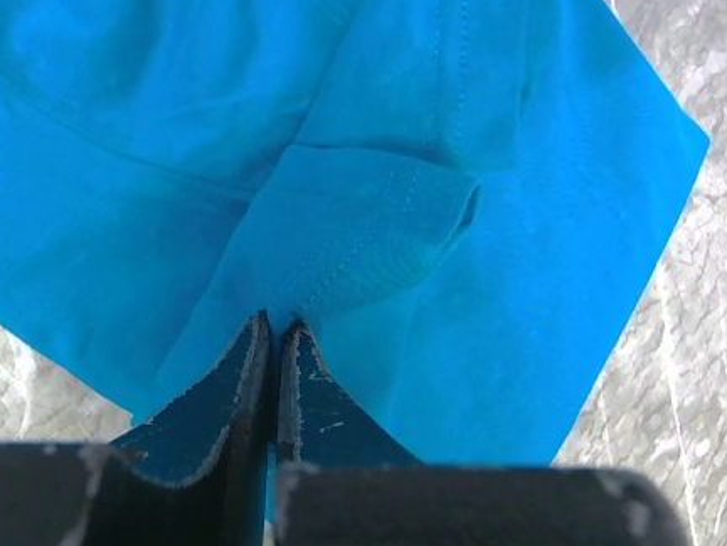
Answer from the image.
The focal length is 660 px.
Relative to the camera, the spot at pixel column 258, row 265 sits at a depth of 16cm.
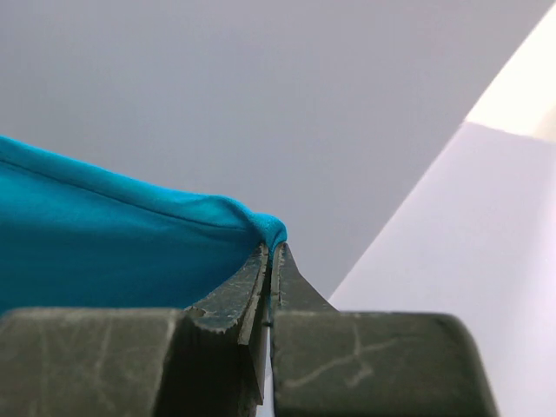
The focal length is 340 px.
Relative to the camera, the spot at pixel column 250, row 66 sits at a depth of 68cm.
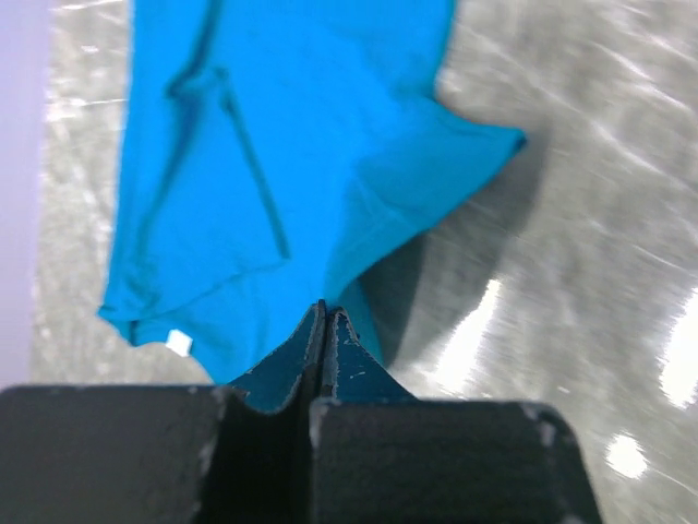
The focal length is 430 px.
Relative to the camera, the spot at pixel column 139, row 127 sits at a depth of 42cm.
